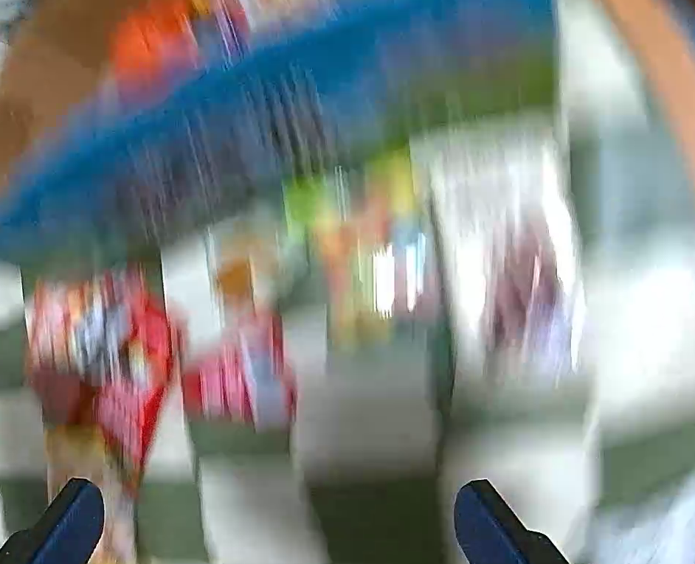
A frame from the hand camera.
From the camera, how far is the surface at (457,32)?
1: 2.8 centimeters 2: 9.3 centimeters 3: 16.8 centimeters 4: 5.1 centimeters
3
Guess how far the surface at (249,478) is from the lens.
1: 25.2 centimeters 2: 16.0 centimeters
1
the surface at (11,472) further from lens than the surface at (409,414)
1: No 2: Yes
2
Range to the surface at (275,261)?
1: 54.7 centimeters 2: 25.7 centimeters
2
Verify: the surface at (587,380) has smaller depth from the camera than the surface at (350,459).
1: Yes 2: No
1
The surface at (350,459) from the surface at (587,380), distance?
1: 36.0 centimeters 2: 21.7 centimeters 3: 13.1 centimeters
3
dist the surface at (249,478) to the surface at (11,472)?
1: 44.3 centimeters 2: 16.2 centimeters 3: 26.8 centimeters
3
